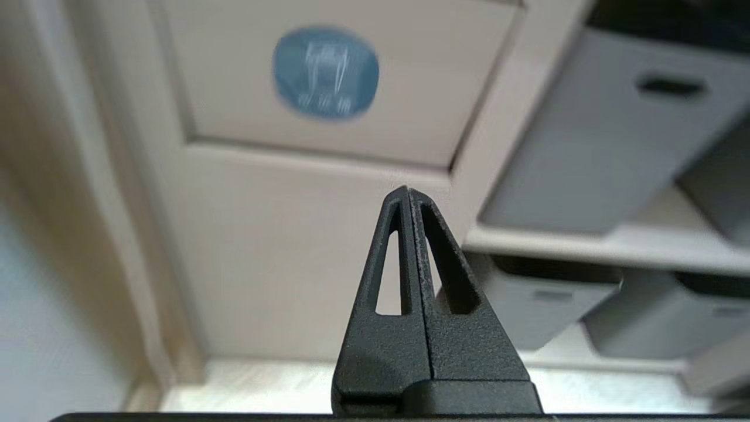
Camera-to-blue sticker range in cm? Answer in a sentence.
I'd say 36.7 cm.
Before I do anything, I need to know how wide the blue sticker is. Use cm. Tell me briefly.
Around 10.0 cm, I'd say.
